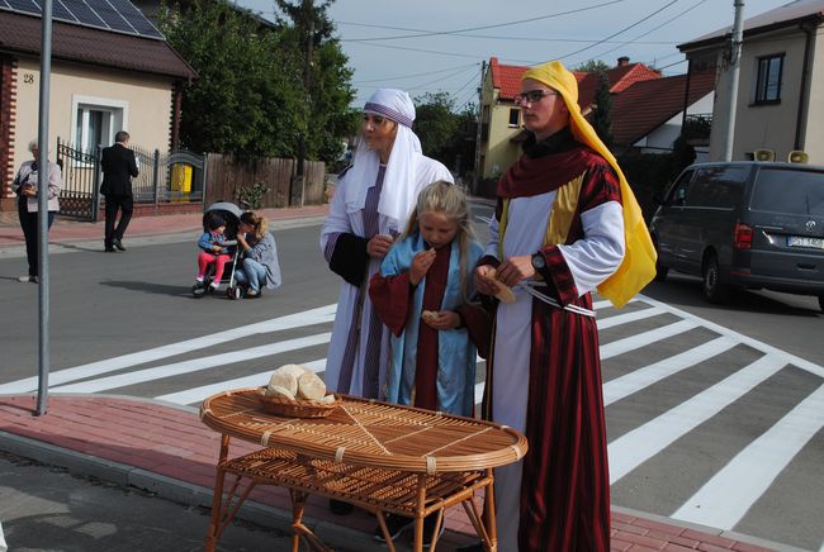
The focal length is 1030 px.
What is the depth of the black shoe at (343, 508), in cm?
480.5
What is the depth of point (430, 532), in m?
4.61
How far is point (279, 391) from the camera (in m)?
3.84
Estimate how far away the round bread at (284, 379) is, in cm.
384.2
